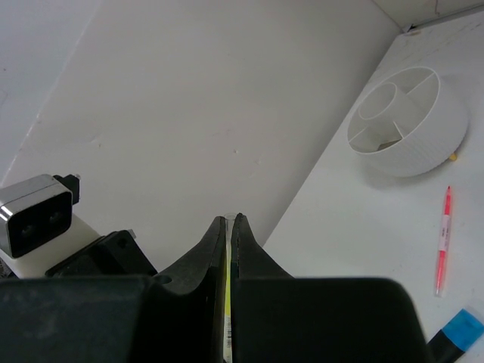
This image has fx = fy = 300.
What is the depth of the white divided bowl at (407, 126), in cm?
42.3
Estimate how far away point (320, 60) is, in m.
0.688
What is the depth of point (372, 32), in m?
0.702
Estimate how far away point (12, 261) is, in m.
0.188
